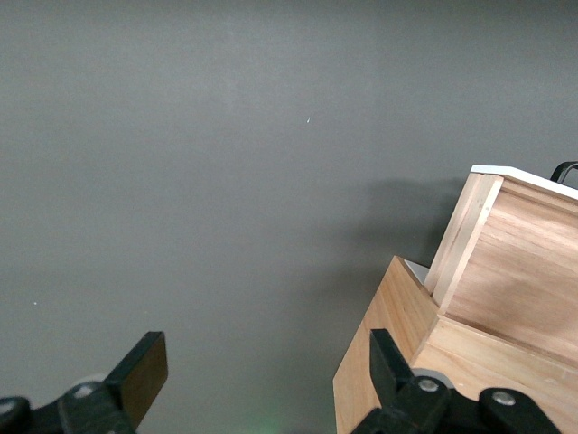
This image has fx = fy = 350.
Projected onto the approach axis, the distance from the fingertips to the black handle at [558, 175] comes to 22.7 centimeters.
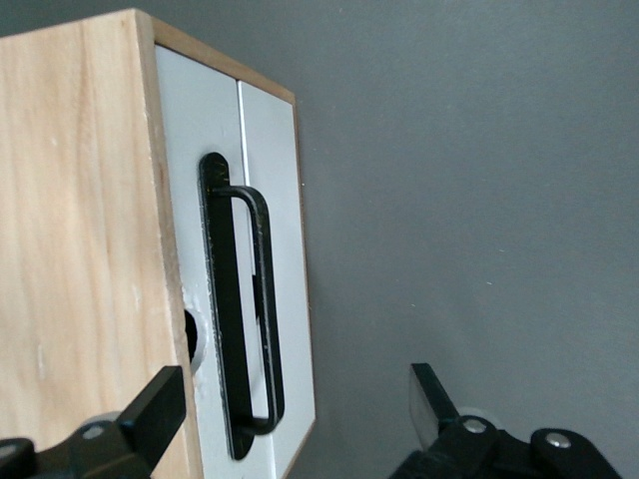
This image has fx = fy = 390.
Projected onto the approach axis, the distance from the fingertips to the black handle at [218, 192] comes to 7.8 centimeters.
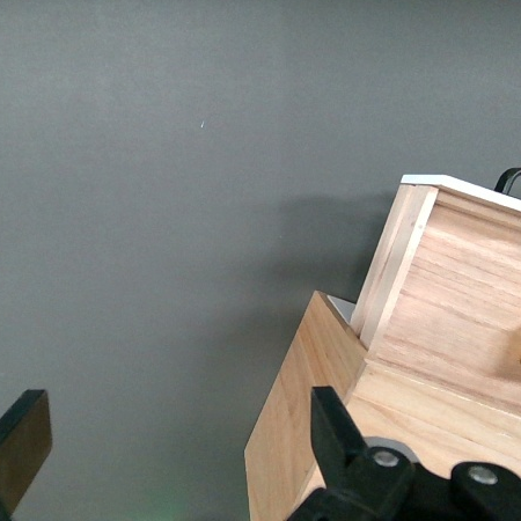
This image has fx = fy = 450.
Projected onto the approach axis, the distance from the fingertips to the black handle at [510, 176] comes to 25.3 centimeters.
